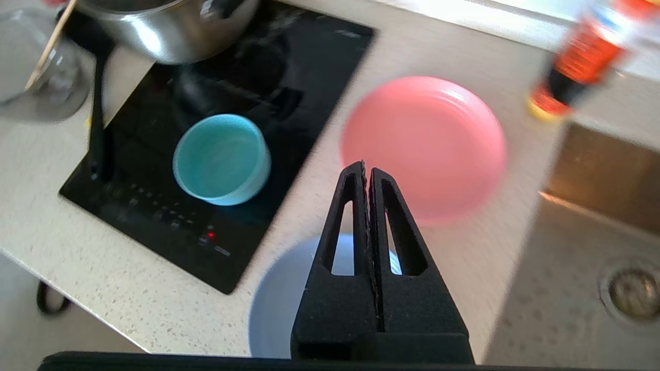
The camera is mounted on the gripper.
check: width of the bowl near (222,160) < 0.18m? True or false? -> True.
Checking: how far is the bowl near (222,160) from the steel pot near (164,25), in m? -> 0.189m.
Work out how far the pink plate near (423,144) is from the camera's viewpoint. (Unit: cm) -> 44.5cm.
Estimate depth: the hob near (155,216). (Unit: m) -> 0.463m.
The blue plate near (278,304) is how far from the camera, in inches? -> 15.6in.
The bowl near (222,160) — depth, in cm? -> 46.4cm.
